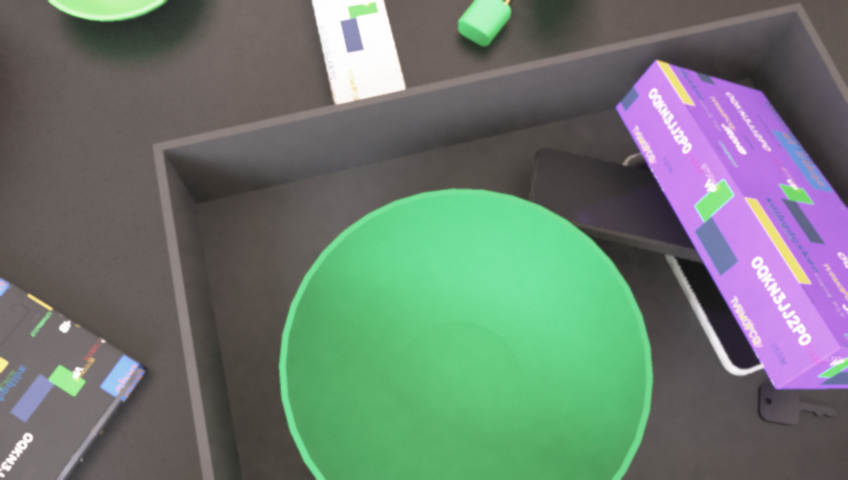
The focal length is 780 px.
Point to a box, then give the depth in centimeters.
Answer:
(752, 217), 38.0 centimeters

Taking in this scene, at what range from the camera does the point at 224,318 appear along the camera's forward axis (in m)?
0.47

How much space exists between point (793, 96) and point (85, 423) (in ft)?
1.56

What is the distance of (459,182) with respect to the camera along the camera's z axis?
1.678ft

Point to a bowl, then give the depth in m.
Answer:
[465, 348], 0.464 m

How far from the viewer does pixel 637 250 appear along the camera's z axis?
1.623ft

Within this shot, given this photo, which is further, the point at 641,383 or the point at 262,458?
the point at 262,458

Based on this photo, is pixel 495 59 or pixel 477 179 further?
pixel 495 59

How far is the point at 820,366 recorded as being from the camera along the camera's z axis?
0.35 meters

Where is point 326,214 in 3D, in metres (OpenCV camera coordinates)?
(-0.063, -0.016, 0.502)

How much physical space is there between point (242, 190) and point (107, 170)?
94 millimetres

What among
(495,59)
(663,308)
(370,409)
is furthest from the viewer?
(495,59)

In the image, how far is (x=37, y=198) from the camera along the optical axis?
1.663 ft

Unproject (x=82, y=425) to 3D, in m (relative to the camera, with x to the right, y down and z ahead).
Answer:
(-0.193, 0.105, 0.438)

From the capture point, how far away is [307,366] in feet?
1.37

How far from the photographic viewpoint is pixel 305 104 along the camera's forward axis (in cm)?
53.6

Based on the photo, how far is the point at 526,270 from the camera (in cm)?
45.9

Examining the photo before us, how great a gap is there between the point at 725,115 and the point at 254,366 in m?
0.31
